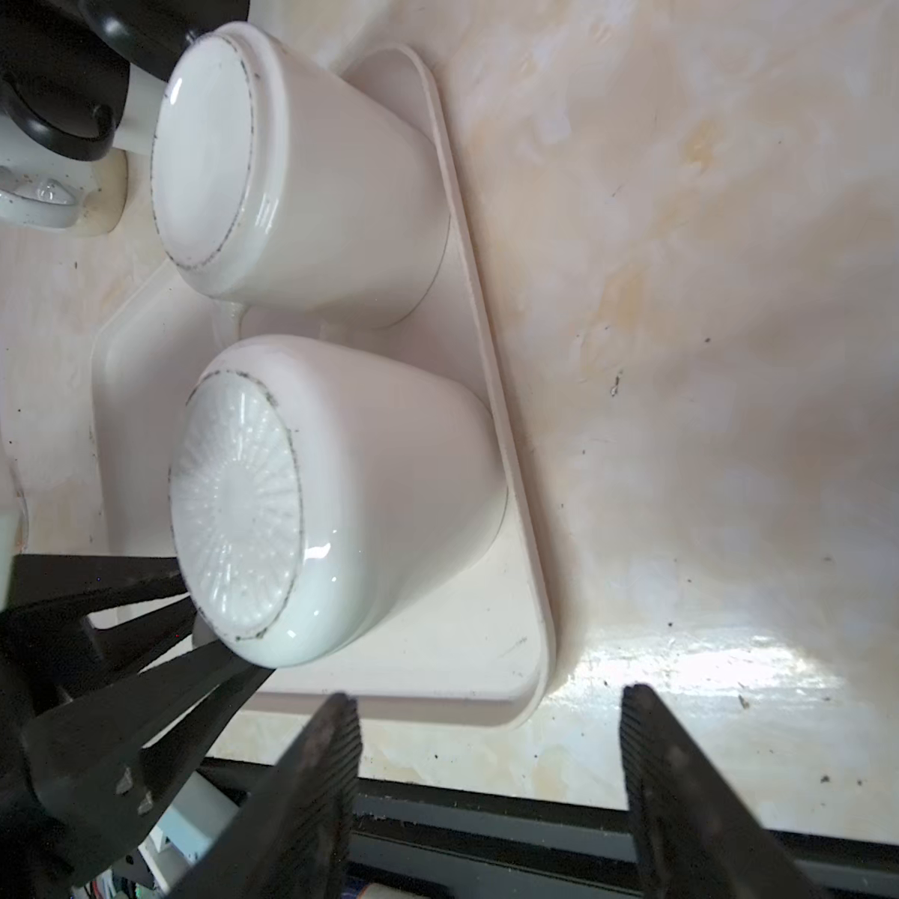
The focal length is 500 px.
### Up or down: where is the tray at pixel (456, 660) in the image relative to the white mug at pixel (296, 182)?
down

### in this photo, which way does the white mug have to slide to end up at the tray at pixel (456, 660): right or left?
right

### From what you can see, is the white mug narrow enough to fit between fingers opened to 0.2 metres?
yep

